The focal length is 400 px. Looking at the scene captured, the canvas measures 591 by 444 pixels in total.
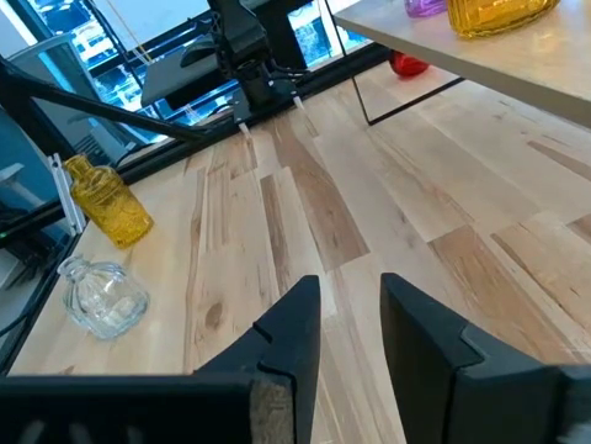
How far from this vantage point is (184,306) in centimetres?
40.0

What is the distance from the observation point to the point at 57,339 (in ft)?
1.479

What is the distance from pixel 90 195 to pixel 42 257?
9.770ft

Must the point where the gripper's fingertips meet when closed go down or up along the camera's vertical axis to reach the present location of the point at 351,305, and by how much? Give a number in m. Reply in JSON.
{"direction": "down", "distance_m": 0.046}

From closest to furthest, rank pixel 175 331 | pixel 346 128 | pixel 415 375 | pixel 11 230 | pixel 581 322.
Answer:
pixel 415 375
pixel 581 322
pixel 175 331
pixel 346 128
pixel 11 230

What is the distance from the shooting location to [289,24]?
104.0 cm

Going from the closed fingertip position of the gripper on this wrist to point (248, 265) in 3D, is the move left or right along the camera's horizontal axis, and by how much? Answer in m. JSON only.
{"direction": "left", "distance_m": 0.063}

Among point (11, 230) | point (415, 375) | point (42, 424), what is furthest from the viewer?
point (11, 230)

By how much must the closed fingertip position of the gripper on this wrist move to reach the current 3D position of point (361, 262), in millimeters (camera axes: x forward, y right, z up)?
(233, 41, -16)

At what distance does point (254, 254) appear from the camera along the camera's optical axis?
41.7 centimetres

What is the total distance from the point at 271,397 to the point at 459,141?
0.430 meters

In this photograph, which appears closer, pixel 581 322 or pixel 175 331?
pixel 581 322

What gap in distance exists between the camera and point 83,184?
0.523m

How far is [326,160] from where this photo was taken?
0.510 meters

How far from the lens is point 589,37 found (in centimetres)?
17.3

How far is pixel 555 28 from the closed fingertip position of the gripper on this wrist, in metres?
0.185

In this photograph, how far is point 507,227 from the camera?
30.1 centimetres

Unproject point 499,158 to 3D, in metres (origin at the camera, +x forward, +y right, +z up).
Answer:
(0.370, 0.194, 0.060)

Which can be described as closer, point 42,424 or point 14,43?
point 42,424

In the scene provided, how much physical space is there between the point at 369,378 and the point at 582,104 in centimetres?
19.3

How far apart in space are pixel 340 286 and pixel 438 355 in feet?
0.878

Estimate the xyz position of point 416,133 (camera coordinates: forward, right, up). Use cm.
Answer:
(46.8, 14.5, 10.4)

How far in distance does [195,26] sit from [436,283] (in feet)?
11.008

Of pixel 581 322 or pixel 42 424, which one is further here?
pixel 581 322

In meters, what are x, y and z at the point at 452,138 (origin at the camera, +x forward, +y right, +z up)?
(0.429, 0.172, 0.091)

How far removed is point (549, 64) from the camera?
0.557ft

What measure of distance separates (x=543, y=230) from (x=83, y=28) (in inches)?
145.99
